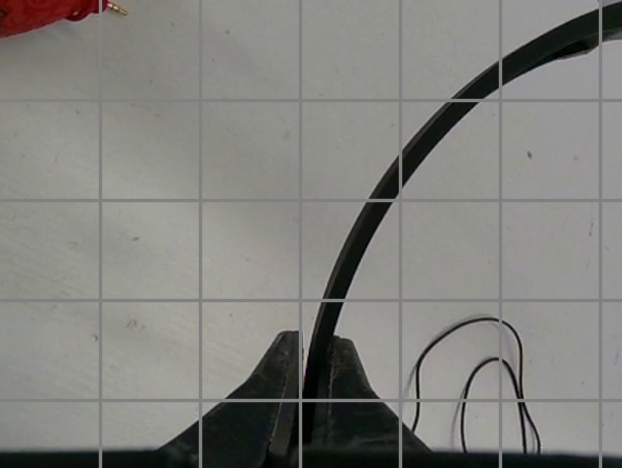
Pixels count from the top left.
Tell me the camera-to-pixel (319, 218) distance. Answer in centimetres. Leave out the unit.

39.7

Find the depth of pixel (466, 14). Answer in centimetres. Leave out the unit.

50.2

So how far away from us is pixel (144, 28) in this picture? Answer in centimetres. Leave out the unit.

34.5

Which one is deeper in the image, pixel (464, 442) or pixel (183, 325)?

pixel (464, 442)

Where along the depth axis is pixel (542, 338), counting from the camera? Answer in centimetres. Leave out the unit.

51.6

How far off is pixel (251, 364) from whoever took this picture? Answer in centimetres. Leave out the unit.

35.7

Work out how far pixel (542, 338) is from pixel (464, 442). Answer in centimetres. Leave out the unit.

12.9

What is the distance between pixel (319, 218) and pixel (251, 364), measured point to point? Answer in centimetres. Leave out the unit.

10.4

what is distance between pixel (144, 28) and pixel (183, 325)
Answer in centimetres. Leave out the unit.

16.5

